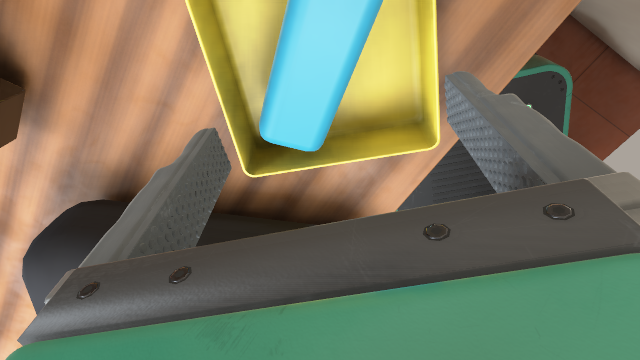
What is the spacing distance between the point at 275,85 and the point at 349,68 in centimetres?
5.8

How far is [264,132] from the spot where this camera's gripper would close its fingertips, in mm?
147

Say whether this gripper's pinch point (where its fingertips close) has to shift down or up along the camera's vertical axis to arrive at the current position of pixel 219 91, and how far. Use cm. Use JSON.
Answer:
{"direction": "up", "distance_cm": 4.6}

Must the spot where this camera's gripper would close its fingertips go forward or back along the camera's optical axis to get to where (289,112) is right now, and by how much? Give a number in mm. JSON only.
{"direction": "forward", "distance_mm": 117}

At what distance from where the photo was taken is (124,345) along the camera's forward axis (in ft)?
0.20

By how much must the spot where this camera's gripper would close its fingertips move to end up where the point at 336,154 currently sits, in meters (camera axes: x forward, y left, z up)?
(0.171, -0.010, -0.003)

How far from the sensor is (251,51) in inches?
13.72

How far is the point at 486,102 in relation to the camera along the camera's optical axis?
0.436 feet

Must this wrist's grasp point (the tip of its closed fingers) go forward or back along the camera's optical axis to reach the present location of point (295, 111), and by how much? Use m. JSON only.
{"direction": "forward", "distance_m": 0.116}

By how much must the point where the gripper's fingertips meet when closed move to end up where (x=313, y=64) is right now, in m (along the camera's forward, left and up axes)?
(0.086, 0.010, 0.056)

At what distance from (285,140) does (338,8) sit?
0.391ft

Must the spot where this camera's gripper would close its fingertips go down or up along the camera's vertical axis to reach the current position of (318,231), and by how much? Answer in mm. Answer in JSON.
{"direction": "down", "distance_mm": 37}

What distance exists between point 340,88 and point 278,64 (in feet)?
0.16

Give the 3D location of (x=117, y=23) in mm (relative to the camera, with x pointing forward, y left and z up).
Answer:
(342, 184, 142)

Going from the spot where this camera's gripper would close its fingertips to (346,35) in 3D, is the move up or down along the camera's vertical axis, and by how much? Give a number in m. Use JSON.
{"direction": "up", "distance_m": 0.070}

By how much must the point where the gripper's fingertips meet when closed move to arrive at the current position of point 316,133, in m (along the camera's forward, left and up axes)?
(0.133, 0.008, 0.012)

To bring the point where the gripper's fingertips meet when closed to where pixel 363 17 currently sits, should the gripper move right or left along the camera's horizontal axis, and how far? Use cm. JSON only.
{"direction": "right", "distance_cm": 2.3}

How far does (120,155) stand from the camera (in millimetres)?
412

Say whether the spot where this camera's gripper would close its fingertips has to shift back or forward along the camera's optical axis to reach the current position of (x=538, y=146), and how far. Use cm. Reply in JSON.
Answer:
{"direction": "back", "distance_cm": 8.2}

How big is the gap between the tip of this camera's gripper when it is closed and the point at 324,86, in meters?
0.11
